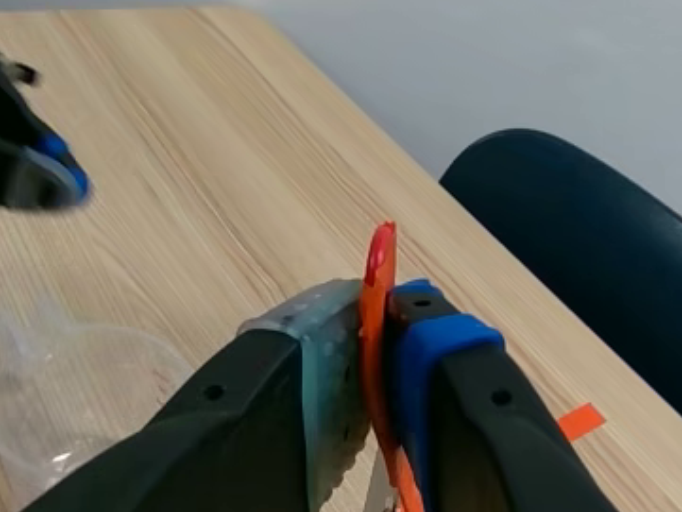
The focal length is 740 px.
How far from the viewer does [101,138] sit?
68.0 centimetres

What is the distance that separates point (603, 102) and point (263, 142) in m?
0.500

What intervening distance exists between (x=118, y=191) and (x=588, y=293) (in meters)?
0.409

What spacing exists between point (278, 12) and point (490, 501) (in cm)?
92.3

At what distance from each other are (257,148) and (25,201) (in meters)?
0.372

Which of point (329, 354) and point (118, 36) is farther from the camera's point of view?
point (118, 36)

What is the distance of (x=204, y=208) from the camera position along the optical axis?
636mm

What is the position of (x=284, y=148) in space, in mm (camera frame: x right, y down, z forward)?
(-52, -102, 726)

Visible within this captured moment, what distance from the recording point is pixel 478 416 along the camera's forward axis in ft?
0.269

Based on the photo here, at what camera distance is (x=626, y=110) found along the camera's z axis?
38.32 inches

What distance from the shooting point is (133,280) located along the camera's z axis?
1.834ft

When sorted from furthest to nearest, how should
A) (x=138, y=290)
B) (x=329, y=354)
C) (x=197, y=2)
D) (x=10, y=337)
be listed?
(x=197, y=2), (x=138, y=290), (x=10, y=337), (x=329, y=354)

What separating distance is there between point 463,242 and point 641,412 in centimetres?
21.7

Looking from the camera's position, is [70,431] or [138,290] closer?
[70,431]

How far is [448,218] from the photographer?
27.09 inches

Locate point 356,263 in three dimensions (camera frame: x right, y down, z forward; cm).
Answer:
(1.4, 0.7, 61.6)

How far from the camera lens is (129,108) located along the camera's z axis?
0.726 m

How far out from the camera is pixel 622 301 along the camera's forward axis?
0.623 m

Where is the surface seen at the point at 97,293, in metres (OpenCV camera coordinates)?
(-0.168, 0.027, 0.543)

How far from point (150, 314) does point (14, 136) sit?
19.6 cm

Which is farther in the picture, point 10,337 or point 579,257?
point 579,257

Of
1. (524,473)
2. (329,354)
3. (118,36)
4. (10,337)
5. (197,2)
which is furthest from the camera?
(197,2)

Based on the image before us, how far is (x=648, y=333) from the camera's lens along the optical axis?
0.604 metres
